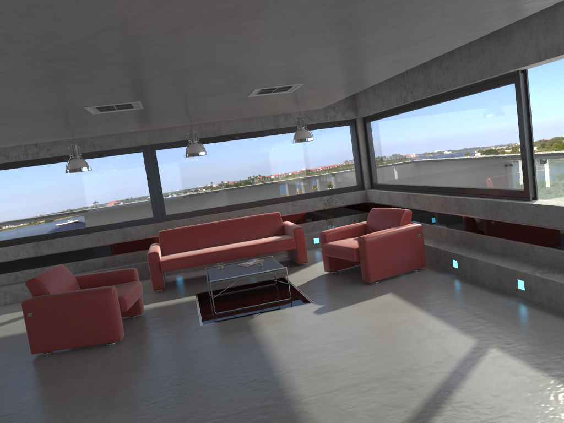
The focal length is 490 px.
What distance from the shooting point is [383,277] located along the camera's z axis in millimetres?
6638

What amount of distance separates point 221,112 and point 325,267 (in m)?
2.81

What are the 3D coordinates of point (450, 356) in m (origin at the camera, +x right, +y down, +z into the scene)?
(1.42, 1.23, 4.13)

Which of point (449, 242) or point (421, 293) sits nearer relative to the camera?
point (421, 293)

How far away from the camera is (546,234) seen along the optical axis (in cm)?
532

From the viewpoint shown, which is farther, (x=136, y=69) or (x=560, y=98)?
(x=560, y=98)

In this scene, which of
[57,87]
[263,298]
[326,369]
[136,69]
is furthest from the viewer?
[263,298]

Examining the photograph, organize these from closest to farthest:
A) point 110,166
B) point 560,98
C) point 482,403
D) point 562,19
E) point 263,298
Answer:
1. point 482,403
2. point 562,19
3. point 263,298
4. point 110,166
5. point 560,98

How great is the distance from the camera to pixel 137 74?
12.5ft

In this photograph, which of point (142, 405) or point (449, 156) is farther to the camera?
point (449, 156)

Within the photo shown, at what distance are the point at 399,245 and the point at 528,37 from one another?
2.97 meters

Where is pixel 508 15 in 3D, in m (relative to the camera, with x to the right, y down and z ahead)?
(1.65, -1.42, 3.55)

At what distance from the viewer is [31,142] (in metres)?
7.64

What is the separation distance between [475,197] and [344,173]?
3.86 metres

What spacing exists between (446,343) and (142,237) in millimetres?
6452

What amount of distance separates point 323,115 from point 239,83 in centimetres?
521

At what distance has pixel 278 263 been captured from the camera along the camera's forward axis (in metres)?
6.77

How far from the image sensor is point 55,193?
9055mm

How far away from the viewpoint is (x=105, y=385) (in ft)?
14.9

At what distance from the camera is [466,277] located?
248 inches

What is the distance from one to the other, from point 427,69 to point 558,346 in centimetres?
444

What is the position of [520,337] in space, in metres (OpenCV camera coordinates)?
(2.11, 1.11, 4.31)

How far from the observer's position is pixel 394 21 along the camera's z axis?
326cm
